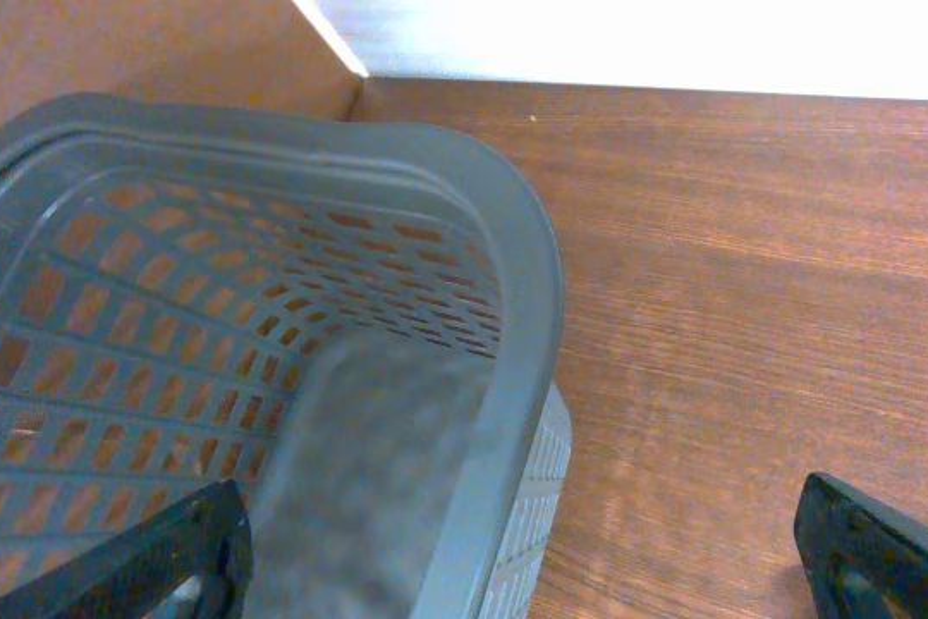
Please report the up or down distance, in the wrist camera image, between the gripper's pointing line and the basket @ (488, 205). Reply in plain English. Approximately 2.6 centimeters up.
Left or right: which way must the jaws travel to line up with the basket @ (488, 205)? Reply in plain English. I'd say left.
